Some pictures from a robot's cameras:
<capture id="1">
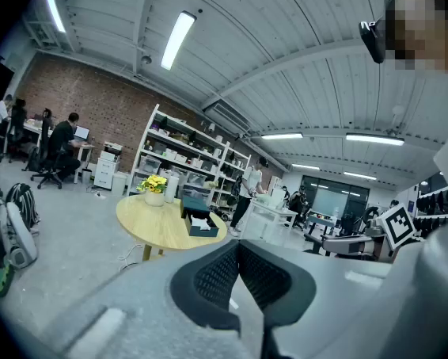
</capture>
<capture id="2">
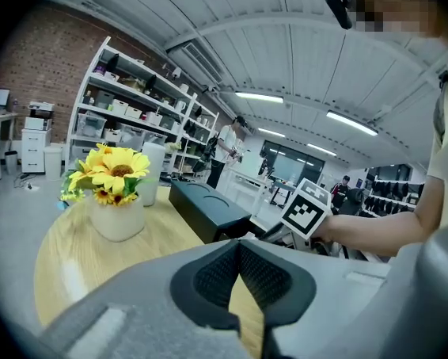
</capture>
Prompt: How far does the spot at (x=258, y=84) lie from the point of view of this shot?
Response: 8.3 feet

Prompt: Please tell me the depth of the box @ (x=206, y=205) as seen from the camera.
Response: 1.0 feet

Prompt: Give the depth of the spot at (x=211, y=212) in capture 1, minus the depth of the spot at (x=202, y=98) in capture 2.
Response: -7.9 feet

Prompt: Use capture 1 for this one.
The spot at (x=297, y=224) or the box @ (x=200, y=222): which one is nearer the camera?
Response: the box @ (x=200, y=222)

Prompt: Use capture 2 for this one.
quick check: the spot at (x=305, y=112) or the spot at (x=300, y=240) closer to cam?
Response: the spot at (x=300, y=240)

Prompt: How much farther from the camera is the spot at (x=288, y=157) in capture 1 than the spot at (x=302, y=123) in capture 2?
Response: 4.1 feet

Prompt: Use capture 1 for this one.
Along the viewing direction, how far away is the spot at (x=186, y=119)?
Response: 10.4 feet

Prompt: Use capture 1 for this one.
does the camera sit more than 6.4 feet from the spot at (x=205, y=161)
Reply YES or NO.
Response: YES

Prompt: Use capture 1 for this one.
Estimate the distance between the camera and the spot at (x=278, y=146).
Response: 15.1 feet

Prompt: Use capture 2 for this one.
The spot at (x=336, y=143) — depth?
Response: 10.8 feet

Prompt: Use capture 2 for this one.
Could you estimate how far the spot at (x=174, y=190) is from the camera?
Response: 1.2 feet

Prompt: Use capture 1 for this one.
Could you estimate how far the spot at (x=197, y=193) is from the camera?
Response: 9.8 feet

